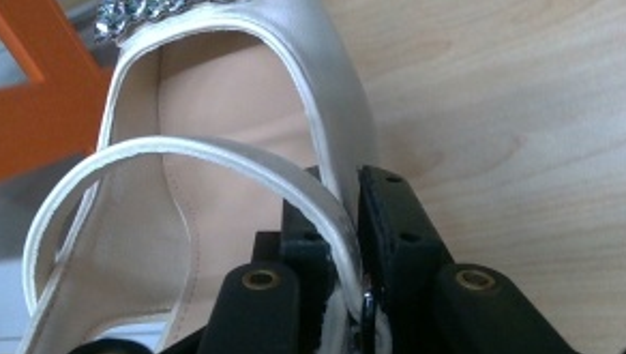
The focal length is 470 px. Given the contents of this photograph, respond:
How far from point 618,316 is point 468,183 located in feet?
0.25

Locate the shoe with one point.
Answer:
(228, 187)

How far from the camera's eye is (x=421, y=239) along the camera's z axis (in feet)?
0.26

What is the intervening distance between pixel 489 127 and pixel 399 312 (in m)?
0.16

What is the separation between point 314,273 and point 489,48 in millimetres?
189

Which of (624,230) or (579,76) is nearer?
(624,230)

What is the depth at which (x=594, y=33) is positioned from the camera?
21.4 cm

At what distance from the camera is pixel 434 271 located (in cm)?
7.7

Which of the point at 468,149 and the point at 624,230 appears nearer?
the point at 624,230

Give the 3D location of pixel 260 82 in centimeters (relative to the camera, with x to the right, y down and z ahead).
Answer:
(-1.9, -3.3, 16.4)

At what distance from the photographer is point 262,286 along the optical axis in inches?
2.85

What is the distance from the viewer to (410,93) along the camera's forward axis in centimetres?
24.1

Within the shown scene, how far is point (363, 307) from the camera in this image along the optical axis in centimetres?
8.1

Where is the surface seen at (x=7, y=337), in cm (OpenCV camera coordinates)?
(-20.2, 10.6, 29.6)

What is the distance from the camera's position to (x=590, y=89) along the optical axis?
0.680 ft

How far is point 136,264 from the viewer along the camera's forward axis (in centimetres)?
15.9

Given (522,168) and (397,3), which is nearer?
(522,168)

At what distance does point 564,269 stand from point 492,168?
0.05 meters
